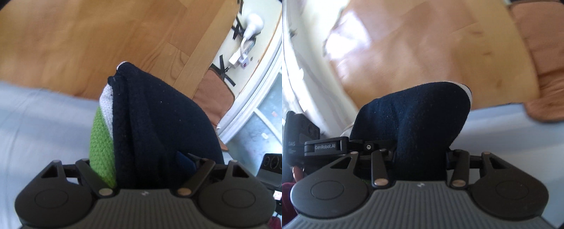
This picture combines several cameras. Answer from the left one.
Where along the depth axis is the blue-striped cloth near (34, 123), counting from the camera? 6.6 inches
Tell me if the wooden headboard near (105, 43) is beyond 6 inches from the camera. yes
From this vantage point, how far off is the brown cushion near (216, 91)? 17.8 inches
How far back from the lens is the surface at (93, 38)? 9.4 inches
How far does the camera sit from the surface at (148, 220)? 1.6 inches
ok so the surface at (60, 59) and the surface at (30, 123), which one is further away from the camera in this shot the surface at (60, 59)
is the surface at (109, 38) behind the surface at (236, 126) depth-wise no
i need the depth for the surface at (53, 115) 8.2 inches
